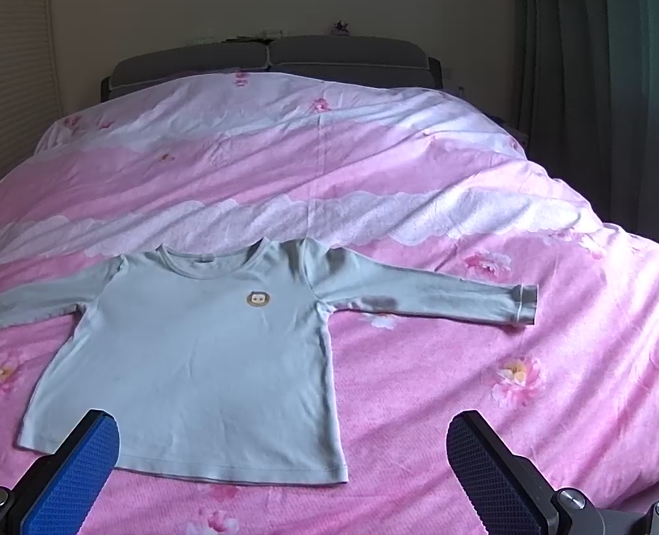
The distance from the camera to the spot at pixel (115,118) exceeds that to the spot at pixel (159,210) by 287 millimetres.
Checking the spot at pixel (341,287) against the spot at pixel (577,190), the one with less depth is the spot at pixel (341,287).
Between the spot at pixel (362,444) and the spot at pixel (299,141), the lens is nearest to the spot at pixel (362,444).
